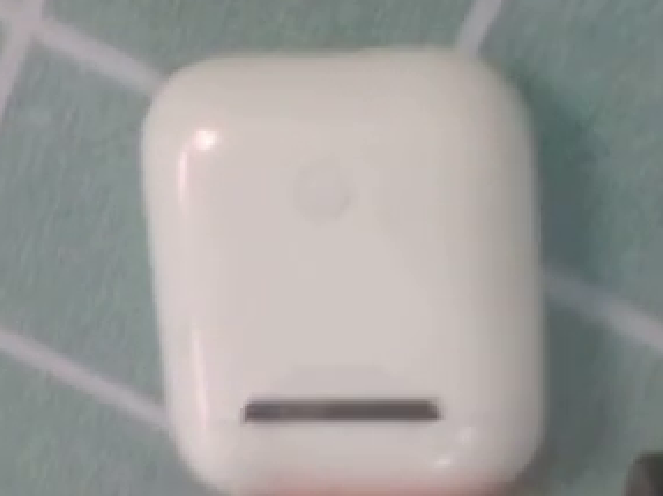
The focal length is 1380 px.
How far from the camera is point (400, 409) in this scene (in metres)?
0.152

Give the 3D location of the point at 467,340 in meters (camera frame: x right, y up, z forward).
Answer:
(0.015, -0.010, 0.150)

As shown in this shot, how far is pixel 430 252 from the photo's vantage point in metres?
0.148

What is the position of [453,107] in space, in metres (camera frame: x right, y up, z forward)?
(0.013, 0.015, 0.147)

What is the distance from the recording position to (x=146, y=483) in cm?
18.1

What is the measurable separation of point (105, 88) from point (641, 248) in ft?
0.219

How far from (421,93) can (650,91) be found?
3.0cm

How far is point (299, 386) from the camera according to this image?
0.153 metres

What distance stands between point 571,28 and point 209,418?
0.060m

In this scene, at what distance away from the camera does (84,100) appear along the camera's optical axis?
168 mm

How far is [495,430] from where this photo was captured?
15.2 cm

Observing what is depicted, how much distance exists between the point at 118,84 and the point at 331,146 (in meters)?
0.033

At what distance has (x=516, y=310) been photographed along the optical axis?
150 millimetres

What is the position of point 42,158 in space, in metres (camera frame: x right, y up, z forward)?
(-0.035, 0.011, 0.171)

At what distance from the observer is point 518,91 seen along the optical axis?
161mm

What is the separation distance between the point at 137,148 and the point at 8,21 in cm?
2.1

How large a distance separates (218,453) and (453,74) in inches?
1.96

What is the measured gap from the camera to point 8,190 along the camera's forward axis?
173 mm
